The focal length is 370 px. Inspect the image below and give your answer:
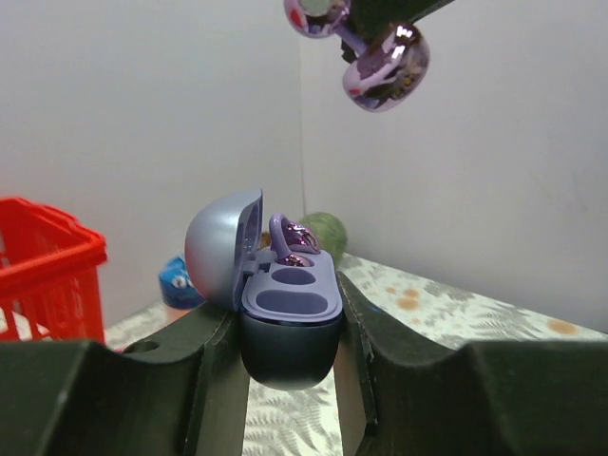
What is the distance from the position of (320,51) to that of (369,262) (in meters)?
0.48

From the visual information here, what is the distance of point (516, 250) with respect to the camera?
2.179 ft

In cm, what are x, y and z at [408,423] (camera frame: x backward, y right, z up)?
(-5.2, 1.6, -2.7)

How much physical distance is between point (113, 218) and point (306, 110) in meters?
0.51

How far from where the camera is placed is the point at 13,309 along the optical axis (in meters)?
0.33

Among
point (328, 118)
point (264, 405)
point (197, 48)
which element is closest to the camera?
point (264, 405)

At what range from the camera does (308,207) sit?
0.99 meters

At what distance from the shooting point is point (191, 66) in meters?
0.69

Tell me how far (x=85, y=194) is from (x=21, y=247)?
12.7 centimetres

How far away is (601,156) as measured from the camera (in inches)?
21.56

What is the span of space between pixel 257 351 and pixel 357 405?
0.03 m

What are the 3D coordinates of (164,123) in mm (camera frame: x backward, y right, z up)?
(-683, -243, 200)

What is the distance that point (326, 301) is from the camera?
0.10 metres

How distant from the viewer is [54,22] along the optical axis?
536mm

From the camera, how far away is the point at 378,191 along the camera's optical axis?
32.68 inches

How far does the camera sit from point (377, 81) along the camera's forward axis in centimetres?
7.1

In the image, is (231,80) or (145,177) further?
(231,80)

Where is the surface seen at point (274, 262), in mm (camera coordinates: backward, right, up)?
(-117, -7, -10)

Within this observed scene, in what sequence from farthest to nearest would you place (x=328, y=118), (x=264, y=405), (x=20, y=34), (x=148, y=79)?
1. (x=328, y=118)
2. (x=148, y=79)
3. (x=20, y=34)
4. (x=264, y=405)

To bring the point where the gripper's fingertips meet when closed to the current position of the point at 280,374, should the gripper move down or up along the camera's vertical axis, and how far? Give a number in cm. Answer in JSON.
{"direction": "down", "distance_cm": 1.7}

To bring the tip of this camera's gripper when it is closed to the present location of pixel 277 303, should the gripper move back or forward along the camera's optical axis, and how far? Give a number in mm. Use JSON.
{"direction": "back", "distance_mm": 50}

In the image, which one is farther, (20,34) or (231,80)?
(231,80)

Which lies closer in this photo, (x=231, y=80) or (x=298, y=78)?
(x=231, y=80)

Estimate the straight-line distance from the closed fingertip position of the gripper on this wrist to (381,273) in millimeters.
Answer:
671

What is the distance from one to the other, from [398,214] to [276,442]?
53.8 cm

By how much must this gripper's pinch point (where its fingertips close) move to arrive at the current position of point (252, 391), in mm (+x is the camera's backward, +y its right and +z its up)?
(-341, -57, -194)

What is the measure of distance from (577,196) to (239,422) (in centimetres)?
67.4
